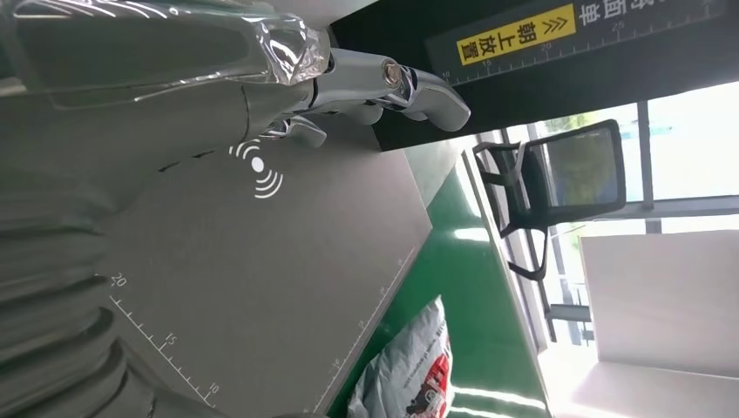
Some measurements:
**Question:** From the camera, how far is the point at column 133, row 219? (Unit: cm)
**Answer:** About 20.5 cm.

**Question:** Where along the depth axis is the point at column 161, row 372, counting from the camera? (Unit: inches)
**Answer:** About 8.1 in.

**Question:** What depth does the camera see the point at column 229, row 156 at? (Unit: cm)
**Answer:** About 26.2 cm.

